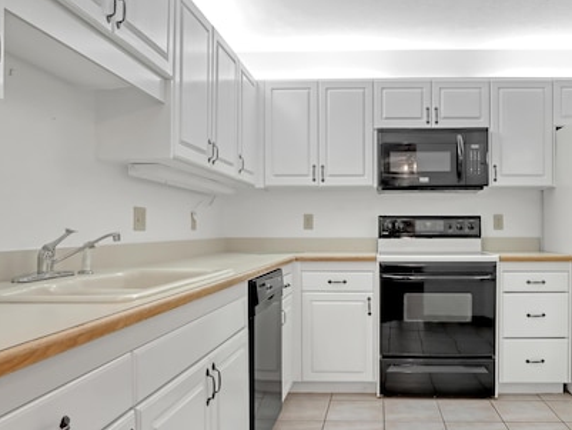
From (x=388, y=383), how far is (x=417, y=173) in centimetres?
142

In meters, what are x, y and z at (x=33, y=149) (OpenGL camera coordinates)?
(-0.87, 0.23, -2.04)

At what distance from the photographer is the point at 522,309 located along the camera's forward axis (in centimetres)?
339

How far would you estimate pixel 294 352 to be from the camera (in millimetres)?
3577

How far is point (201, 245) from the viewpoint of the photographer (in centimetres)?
375

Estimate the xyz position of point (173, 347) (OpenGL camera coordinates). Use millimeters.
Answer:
(-297, -356, -1551)

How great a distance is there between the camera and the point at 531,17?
3463 millimetres

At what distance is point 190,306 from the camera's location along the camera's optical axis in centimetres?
169

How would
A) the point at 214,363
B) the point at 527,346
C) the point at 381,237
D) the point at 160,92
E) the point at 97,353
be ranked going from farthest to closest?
the point at 381,237 → the point at 527,346 → the point at 160,92 → the point at 214,363 → the point at 97,353

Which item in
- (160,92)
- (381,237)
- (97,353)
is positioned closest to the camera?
(97,353)

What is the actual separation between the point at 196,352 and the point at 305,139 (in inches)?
96.1

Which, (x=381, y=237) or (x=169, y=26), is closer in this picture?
(x=169, y=26)

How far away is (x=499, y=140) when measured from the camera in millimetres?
3751

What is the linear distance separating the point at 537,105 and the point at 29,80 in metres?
3.15

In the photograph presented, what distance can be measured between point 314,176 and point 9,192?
2.31 meters

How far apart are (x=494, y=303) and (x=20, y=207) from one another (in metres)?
2.69

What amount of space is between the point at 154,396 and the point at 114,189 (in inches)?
54.0

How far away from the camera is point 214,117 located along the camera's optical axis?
2.89m

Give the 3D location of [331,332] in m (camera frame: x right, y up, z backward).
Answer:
(0.30, -0.75, -3.58)

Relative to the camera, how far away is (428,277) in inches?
136

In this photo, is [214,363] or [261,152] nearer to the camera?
[214,363]

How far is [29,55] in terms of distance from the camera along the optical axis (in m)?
1.84

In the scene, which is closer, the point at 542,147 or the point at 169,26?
the point at 169,26
